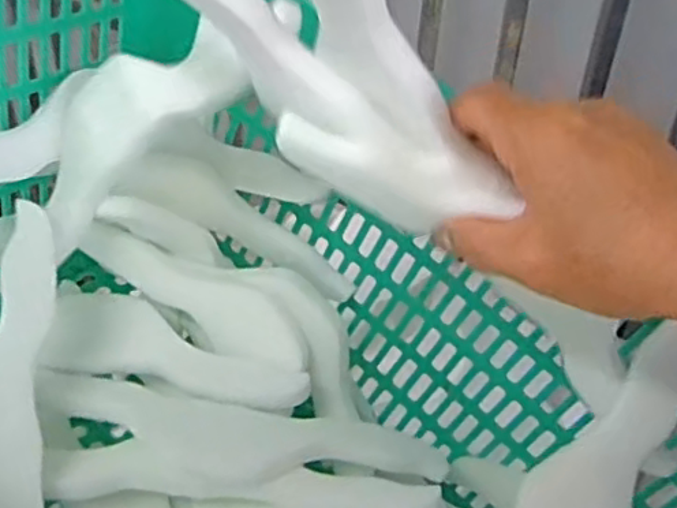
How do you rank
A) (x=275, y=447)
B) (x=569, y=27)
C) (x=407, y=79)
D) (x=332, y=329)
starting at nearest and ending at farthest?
(x=407, y=79), (x=275, y=447), (x=332, y=329), (x=569, y=27)

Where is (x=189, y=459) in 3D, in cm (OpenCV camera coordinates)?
(-8.1, 11.2, 41.7)

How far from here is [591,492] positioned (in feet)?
1.201

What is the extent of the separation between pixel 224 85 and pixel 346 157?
7.1cm

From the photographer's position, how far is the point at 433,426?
1.702 feet

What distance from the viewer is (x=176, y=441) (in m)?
0.423

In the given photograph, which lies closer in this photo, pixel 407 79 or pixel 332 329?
pixel 407 79

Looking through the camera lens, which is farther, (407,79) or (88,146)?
(88,146)

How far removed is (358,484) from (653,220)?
21.6 cm

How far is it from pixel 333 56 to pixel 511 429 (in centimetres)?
27.5

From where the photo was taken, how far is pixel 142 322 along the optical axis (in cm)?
48.2

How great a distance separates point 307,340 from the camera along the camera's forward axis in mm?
482

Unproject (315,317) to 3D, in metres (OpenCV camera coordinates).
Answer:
(-0.013, 0.041, 0.483)

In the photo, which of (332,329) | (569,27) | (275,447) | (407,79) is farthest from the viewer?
(569,27)

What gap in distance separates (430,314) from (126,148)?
208 mm

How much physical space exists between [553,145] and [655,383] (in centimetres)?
14.2

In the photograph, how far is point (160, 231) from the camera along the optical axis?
48.0 cm

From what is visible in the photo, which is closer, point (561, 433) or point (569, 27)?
point (561, 433)

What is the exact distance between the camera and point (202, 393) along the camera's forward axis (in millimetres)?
461

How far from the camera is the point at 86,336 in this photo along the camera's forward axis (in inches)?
18.60

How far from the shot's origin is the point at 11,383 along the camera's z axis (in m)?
0.402

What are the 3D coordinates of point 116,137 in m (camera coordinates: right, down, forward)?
(-0.121, -0.063, 0.439)

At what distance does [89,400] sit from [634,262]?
0.310 meters
